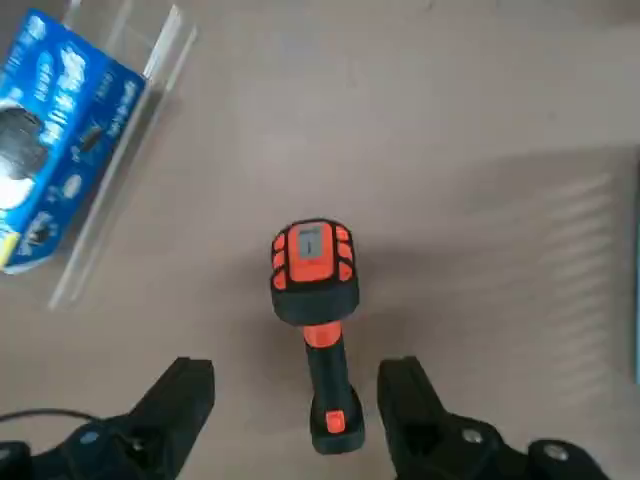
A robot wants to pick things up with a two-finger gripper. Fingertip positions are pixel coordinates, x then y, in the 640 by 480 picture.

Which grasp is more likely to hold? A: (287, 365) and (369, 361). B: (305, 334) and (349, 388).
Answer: A

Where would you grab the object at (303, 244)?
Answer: [[293, 342], [357, 339]]

